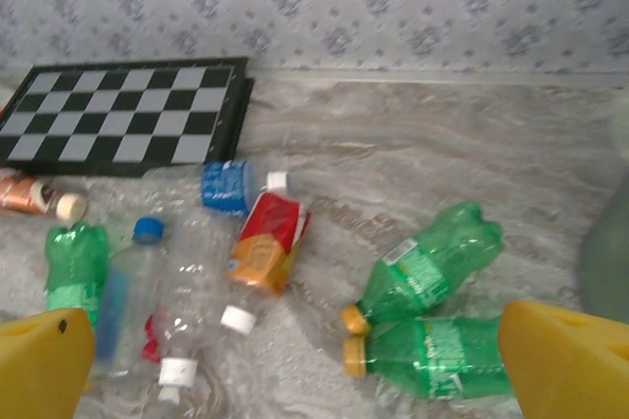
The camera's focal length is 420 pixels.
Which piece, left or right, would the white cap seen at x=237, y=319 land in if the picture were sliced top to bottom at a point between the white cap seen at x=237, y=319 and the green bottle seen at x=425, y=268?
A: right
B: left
B

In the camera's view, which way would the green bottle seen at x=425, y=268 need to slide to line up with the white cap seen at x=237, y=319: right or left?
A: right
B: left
B

